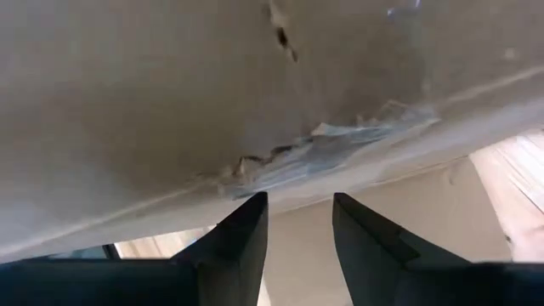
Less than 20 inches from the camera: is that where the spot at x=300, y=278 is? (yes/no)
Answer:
yes
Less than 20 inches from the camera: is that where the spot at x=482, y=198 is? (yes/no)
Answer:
yes
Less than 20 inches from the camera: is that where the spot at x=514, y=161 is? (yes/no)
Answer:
yes
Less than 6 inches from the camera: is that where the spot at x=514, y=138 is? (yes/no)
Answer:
no
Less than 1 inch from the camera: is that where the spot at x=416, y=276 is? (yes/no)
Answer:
no
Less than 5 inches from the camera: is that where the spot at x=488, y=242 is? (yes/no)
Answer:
no
